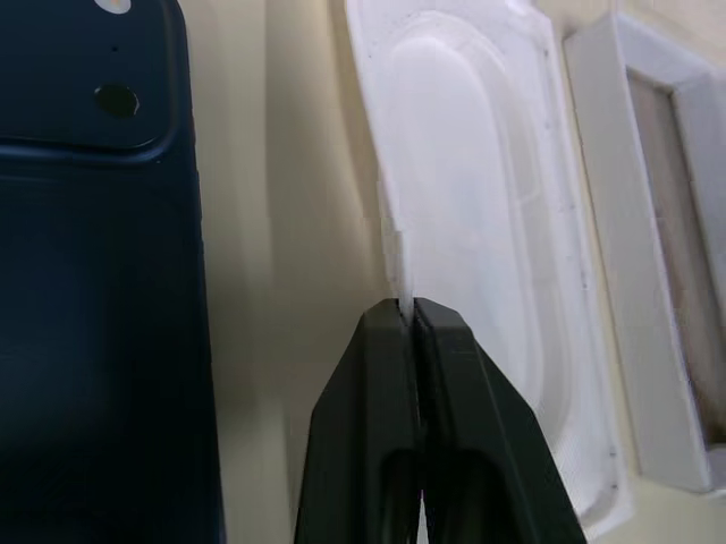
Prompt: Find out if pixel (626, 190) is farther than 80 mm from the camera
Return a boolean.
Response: true

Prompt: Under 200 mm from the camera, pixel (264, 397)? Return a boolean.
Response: true

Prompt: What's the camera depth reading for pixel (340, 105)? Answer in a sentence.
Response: It's 126 mm away.

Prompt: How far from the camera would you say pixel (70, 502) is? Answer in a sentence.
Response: Its depth is about 71 mm.

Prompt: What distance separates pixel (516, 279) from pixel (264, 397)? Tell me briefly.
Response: Around 87 mm, point to point.

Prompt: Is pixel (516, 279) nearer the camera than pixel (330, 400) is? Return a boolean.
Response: false

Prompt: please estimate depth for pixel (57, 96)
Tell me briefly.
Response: 81 mm.

